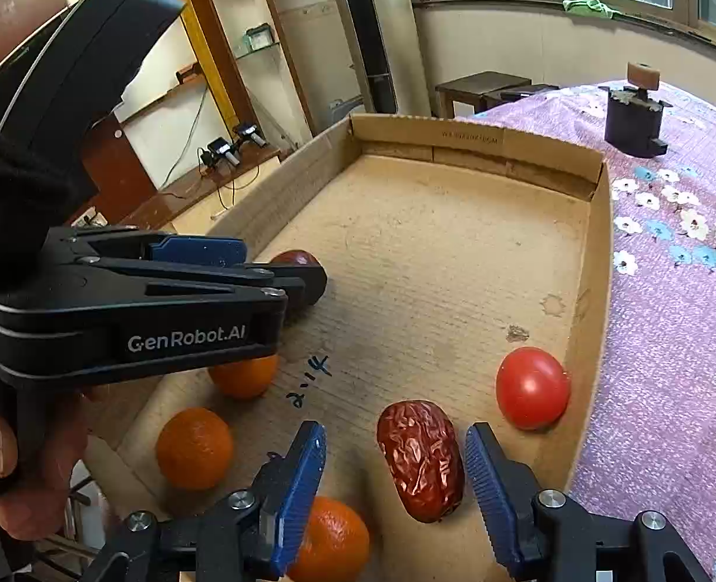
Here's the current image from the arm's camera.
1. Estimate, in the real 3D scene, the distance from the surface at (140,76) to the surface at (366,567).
207 cm.
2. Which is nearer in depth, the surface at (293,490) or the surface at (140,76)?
The surface at (293,490).
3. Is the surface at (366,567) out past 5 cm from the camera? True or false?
True.
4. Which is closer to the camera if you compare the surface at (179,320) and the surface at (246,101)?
The surface at (179,320).
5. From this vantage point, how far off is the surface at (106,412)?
15 cm.
